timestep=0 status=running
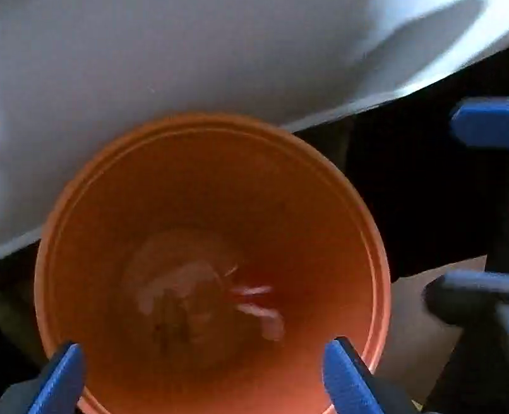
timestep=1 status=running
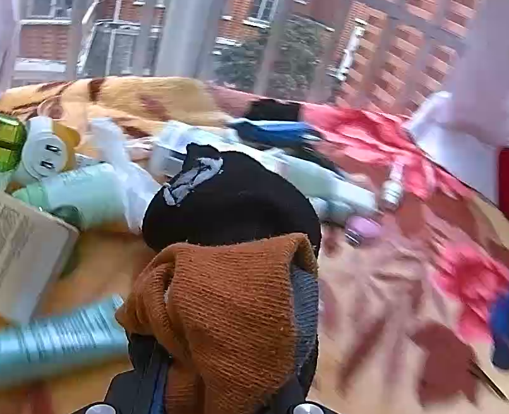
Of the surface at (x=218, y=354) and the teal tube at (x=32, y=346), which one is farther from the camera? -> the teal tube at (x=32, y=346)
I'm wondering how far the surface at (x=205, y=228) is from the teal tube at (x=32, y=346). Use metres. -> 0.116 m
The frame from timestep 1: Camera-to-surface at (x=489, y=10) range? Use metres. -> 0.460 m
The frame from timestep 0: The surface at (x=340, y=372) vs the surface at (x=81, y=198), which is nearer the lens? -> the surface at (x=340, y=372)
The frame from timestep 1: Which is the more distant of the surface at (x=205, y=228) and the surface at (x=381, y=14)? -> the surface at (x=381, y=14)
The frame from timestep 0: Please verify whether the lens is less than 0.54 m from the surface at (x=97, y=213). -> yes
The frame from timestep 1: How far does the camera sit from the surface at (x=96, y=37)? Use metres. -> 0.536 m
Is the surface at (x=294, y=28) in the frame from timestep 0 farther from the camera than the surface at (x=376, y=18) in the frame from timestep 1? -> no
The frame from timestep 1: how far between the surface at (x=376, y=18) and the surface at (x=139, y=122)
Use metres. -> 0.512 m
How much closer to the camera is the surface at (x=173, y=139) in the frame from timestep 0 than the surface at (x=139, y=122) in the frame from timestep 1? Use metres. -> 0.170 m
